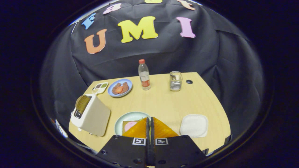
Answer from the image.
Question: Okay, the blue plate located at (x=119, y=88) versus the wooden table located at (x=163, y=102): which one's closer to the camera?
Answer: wooden table

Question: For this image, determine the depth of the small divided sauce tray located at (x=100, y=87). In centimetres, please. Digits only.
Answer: 57.2

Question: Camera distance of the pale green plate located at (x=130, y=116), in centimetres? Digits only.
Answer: 33.9

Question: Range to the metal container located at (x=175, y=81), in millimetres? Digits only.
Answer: 447

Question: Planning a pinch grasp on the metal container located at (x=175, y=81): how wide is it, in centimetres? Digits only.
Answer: 7.5

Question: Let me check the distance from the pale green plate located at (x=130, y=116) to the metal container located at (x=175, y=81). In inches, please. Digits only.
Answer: 13.5

